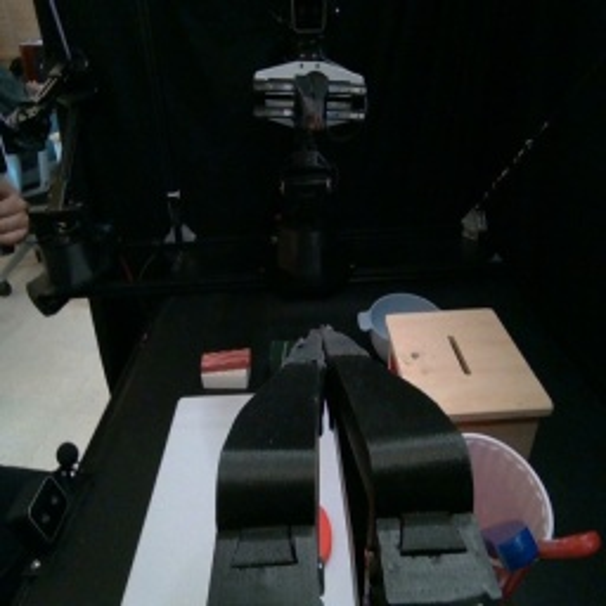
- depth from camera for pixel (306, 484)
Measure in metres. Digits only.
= 0.072
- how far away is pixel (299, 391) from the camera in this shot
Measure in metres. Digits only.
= 0.095
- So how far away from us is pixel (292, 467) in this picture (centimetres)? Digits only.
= 7.3
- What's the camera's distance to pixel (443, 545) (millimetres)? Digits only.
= 69
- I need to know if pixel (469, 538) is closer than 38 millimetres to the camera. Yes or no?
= no
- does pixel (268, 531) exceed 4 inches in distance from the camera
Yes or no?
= no
